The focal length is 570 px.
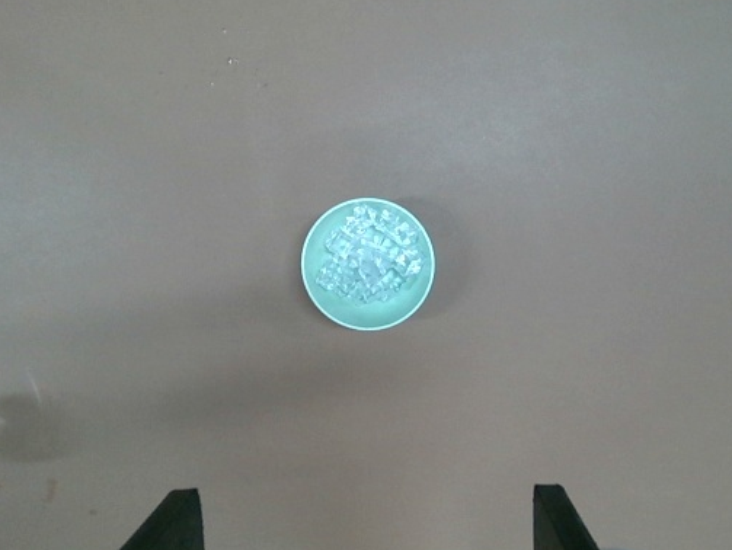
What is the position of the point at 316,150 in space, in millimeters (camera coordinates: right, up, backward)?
(-52, 132, -609)

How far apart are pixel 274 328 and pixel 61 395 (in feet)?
0.857

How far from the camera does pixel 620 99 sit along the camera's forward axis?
0.580 meters

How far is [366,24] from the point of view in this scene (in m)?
0.588

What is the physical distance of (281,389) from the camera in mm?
647

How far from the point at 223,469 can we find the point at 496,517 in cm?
32.9

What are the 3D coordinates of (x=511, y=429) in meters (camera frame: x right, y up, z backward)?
(0.169, -0.179, -0.636)

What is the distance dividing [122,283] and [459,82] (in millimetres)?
426

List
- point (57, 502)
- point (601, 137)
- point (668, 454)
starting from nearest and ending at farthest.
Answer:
point (601, 137) < point (668, 454) < point (57, 502)

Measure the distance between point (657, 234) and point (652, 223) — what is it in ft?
0.046

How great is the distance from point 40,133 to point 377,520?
1.881 ft

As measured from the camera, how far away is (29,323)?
656 mm

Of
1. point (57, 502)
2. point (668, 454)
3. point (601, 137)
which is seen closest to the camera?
point (601, 137)

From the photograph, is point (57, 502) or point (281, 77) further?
point (57, 502)

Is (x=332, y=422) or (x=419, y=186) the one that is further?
(x=332, y=422)

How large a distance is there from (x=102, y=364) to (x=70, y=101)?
289mm

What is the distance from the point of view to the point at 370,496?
659 mm

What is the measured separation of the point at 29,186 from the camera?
635mm

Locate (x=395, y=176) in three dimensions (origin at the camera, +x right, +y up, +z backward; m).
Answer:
(0.032, 0.105, -0.606)

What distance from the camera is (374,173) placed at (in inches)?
23.92

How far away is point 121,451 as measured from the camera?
67.0 cm

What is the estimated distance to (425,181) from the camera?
1.984 feet
